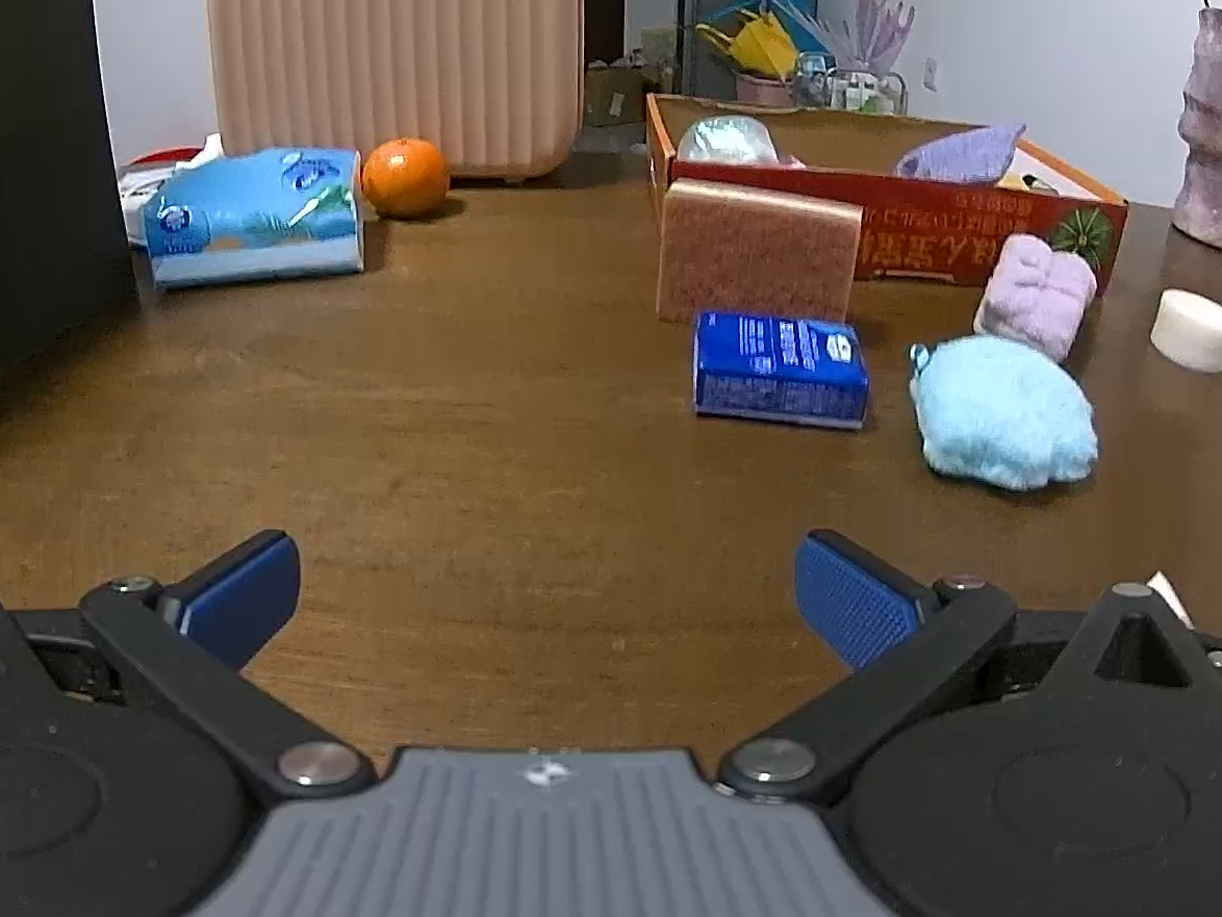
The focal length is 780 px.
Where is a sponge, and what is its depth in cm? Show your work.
Position in the image: (736, 248)
Edge pixels: (660, 248), (854, 267)
Apparent span = √((854 − 660)² + (267 − 248)²) = 195 px
True span ≈ 9.7 cm
Depth = focal length × true span ÷ apparent span = 780 × 9.7 ÷ 195 = 38.8 cm
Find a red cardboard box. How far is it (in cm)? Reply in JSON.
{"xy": [926, 229], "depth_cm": 43.5}
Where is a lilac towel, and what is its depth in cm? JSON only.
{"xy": [1036, 300], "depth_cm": 34.5}
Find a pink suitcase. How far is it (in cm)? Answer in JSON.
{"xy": [400, 8], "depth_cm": 54.6}
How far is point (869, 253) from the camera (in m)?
0.446
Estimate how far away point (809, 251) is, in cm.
35.8
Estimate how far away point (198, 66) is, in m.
2.605
